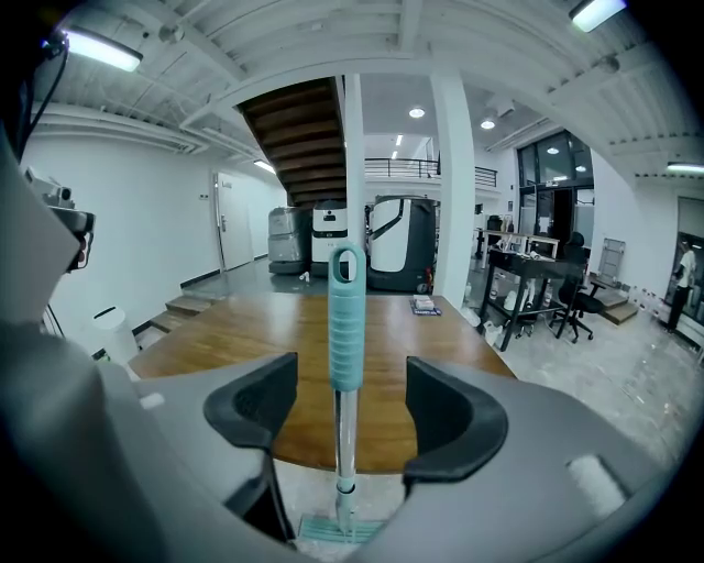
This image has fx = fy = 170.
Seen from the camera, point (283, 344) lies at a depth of 0.403 metres.
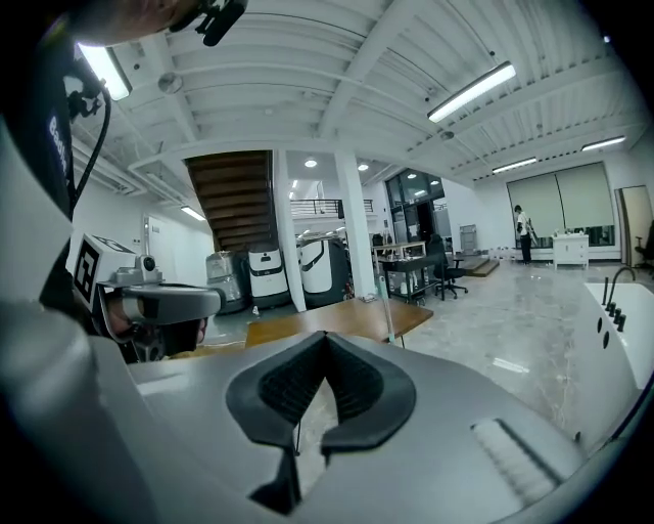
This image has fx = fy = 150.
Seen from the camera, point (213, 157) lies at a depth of 1.725 metres.
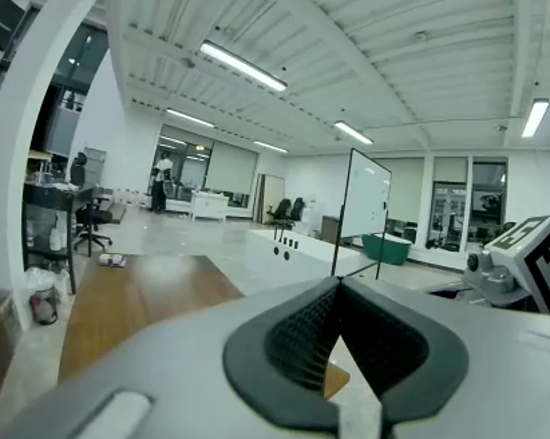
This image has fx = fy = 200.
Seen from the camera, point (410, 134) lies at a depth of 3.262 metres.
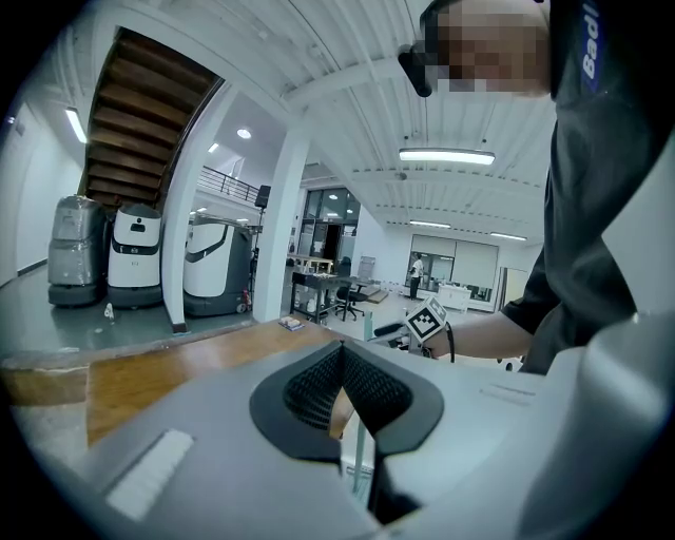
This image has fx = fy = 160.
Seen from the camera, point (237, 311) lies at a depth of 1.654 metres.
